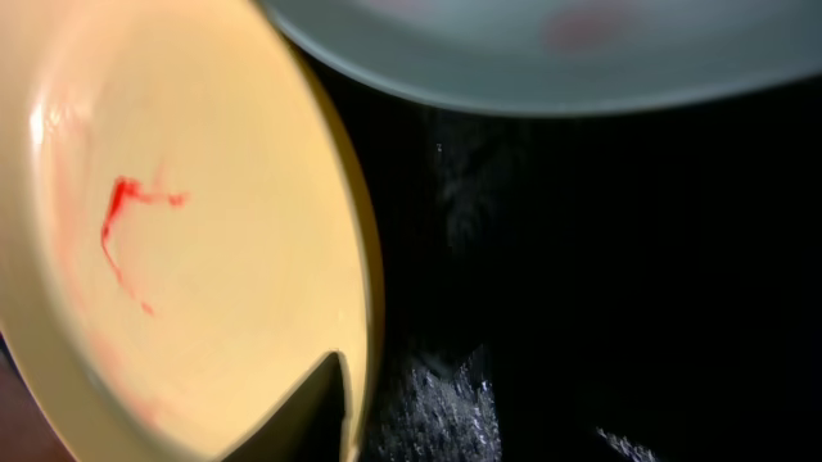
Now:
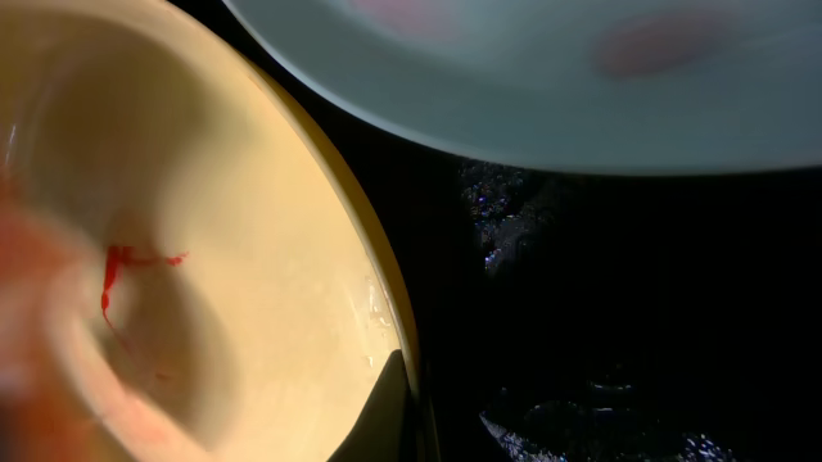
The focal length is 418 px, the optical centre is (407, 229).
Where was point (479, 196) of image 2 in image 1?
[443, 158]
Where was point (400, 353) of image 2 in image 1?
on the gripper
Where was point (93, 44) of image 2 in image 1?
out of view
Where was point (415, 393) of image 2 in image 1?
on the gripper
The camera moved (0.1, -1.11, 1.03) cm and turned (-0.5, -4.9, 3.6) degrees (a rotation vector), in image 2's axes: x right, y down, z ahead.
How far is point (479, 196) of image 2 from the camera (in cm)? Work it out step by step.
Match in image 1: (443, 158)
Lens distortion: small
Without the rotation = (443, 158) rotated by (0.5, 4.9, -3.6) degrees = (475, 150)
Parallax in y = 150 − 196 = -46 px
Pixels from centre = 150 − 229 = -79 px
Depth = (focal length × move down − pixels from centre × move ahead) ÷ parallax = (418 × (-1.11) − (-79) × 1.03) ÷ (-46) = (-463.98 − (-81.37)) ÷ (-46) = -382.61 ÷ (-46) = 8.3 cm
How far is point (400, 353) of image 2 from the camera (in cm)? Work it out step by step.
Match in image 1: it moves with the camera, so can't triangulate
Estimated depth ≈ 8.7 cm
